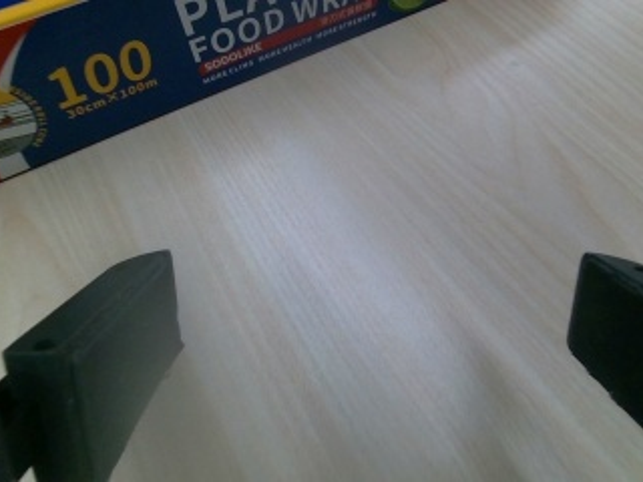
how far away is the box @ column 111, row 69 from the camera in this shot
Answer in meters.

0.159 m from the camera.

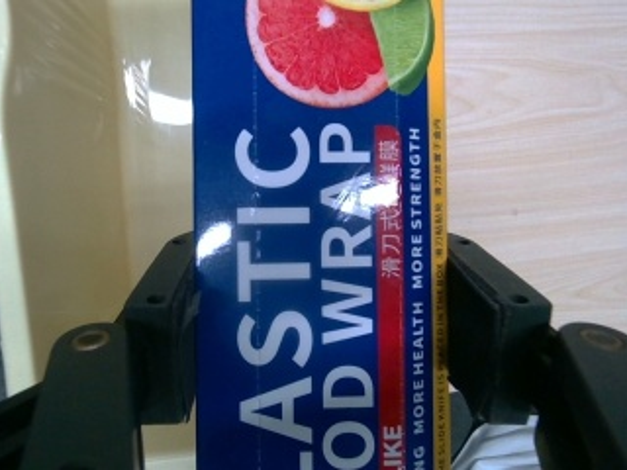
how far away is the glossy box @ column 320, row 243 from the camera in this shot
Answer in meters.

0.085 m from the camera.

